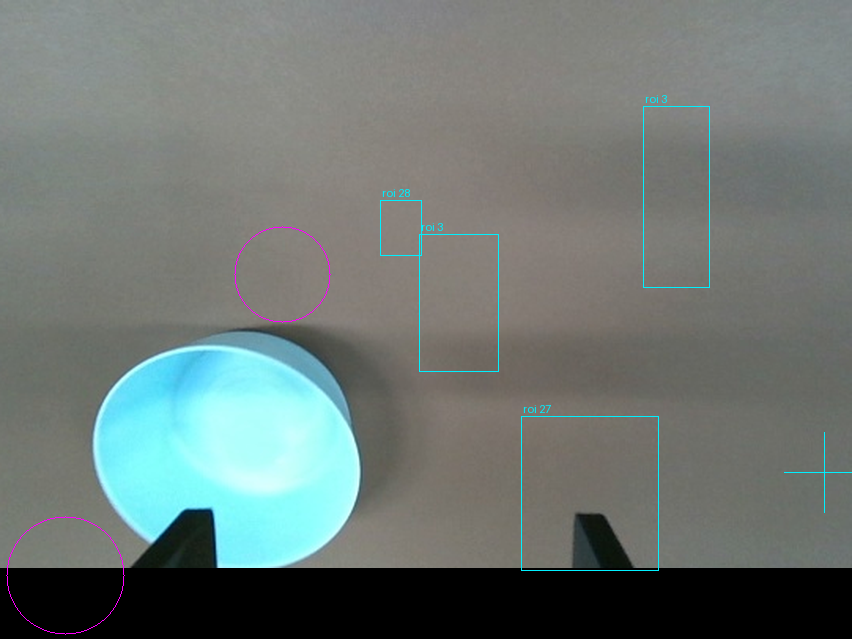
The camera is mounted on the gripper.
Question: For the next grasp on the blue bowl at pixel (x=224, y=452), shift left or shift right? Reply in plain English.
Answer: With respect to the fingers, the blue bowl at pixel (x=224, y=452) is located on the left.

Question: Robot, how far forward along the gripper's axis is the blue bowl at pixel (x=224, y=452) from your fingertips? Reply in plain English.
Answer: The along-axis distance from the fingertips to the blue bowl at pixel (x=224, y=452) works out to 15cm.

